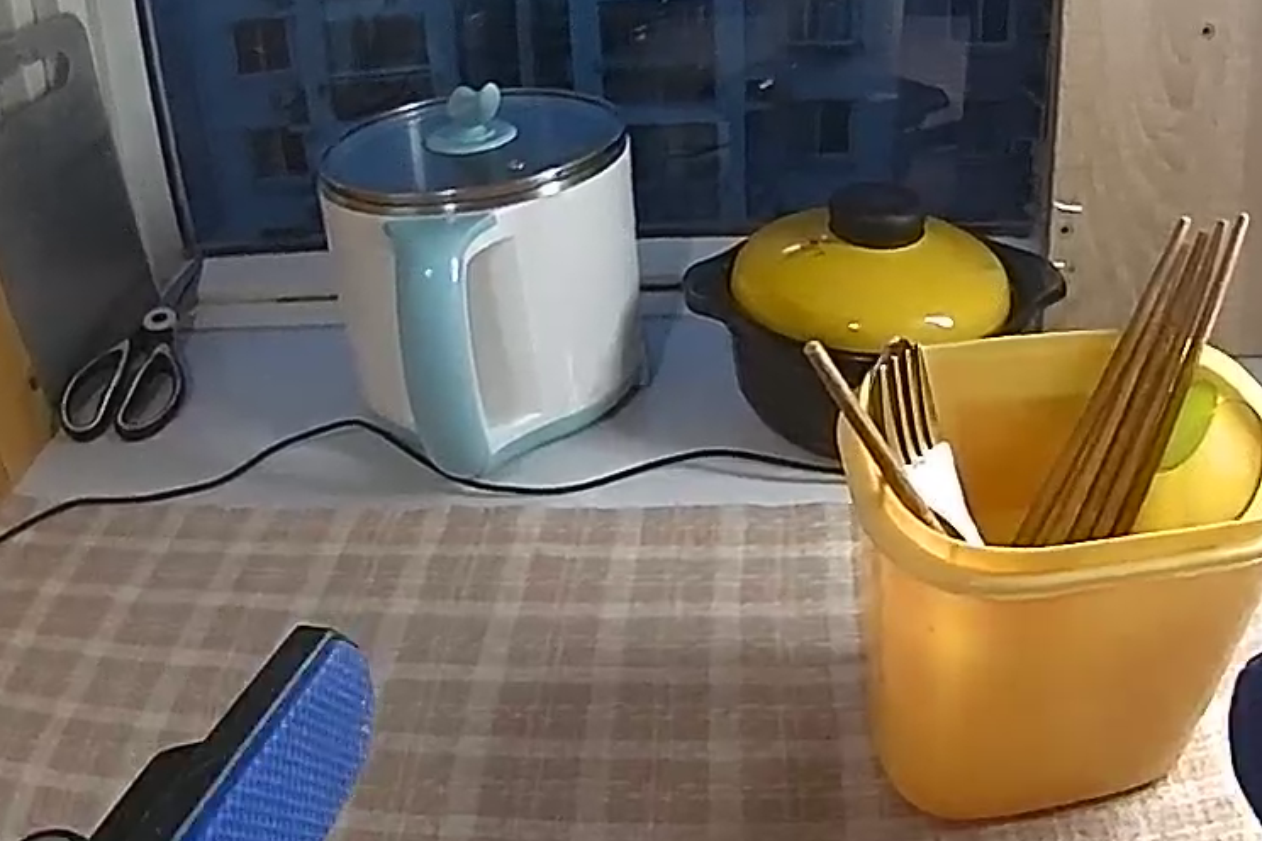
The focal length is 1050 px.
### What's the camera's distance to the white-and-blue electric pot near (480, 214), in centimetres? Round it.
approx. 46 cm

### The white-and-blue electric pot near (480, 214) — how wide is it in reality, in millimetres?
approx. 157 mm

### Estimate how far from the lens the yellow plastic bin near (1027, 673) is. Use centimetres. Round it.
approx. 29 cm

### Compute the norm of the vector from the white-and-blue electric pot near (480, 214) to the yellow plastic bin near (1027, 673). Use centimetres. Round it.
approx. 31 cm

